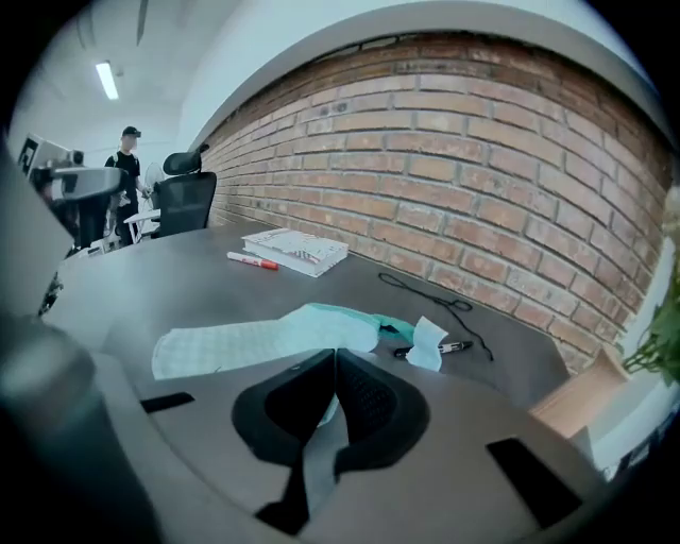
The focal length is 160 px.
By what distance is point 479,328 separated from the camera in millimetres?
235

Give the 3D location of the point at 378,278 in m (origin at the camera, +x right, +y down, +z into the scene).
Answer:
(0.092, 0.023, 0.365)

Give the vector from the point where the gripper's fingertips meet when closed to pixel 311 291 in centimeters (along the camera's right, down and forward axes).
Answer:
(-4.3, -1.2, 18.2)

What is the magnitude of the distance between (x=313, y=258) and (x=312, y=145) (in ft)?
1.392

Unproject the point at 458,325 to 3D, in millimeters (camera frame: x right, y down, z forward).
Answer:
(216, 102, 242)

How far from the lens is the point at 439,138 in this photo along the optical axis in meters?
0.269

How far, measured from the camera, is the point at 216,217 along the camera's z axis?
1.214 metres

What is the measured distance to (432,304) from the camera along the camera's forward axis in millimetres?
296

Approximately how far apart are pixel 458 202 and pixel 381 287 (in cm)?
25.9

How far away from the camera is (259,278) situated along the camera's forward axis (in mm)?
299

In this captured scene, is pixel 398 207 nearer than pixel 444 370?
No

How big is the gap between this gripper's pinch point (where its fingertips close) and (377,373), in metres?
0.043

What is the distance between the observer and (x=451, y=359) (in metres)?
0.179

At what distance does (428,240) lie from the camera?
35.7 centimetres

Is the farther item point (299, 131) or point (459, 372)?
point (299, 131)

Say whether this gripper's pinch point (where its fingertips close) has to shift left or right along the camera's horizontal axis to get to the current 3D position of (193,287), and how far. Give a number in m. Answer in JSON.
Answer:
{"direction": "left", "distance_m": 0.266}

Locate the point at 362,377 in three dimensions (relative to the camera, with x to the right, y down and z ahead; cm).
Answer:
(1.3, 5.9, 7.7)

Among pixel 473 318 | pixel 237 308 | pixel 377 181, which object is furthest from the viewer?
pixel 377 181

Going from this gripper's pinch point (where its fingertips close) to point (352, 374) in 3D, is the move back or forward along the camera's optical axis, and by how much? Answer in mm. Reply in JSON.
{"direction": "back", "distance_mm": 20}

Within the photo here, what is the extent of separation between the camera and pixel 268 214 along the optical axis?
70.4 centimetres

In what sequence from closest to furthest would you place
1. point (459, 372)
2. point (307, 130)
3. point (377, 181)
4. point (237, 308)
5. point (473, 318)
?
point (459, 372)
point (237, 308)
point (473, 318)
point (377, 181)
point (307, 130)

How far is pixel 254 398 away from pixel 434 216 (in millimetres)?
421

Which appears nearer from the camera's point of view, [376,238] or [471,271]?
[471,271]

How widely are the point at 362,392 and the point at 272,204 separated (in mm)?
762

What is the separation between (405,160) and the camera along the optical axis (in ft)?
1.084

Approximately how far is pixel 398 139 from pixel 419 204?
17.3cm

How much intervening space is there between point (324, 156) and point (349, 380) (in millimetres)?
567
